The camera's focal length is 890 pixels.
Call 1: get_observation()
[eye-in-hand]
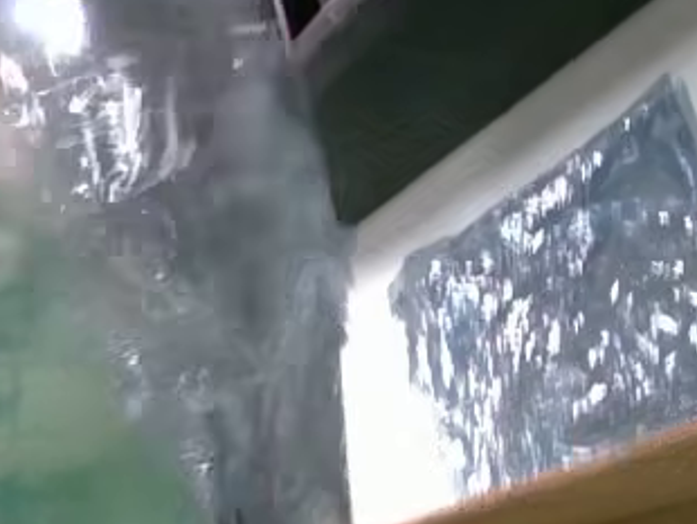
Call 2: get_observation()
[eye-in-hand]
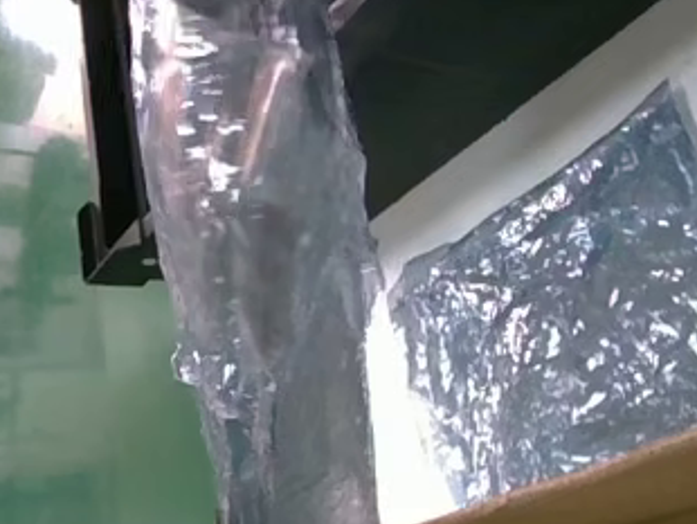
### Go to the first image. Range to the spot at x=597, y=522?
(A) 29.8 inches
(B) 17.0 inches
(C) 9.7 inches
B

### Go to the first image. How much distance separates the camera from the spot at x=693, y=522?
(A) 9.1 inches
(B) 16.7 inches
B

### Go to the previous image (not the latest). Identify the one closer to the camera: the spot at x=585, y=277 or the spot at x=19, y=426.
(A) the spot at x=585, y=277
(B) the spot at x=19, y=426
A

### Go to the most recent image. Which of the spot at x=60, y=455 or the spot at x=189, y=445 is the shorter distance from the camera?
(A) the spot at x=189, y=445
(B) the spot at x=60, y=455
A

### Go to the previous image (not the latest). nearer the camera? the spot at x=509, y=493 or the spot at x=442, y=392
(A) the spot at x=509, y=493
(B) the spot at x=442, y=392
A

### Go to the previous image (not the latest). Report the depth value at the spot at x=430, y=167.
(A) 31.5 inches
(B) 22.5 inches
B

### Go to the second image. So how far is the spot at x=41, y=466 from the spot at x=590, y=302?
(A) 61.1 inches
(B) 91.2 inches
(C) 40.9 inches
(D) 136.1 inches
D

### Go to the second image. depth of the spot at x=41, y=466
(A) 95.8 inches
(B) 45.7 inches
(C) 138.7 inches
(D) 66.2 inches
C

